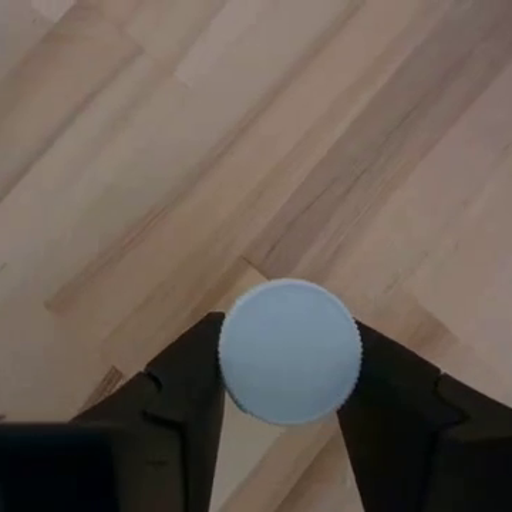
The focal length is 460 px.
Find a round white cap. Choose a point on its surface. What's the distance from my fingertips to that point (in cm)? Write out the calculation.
Where the fingertips would meet: at (282, 340), depth ~ 11.0 cm
Round white cap: at (290, 346), depth ~ 8.7 cm
Ahead = object depth - fingertip depth = 8.7 - 11.0 = -2.3 cm
Right of the fingertips ~ -0.1 cm
Down from the fingertips ~ -0.3 cm
Distance = sqrt(ahead**2 + right**2 + down**2) = sqrt((-2.3)**2 + (-0.1)**2 + (-0.3)**2) = 2.3 cm
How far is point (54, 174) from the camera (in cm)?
14.2
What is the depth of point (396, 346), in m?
0.09
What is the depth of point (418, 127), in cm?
15.1
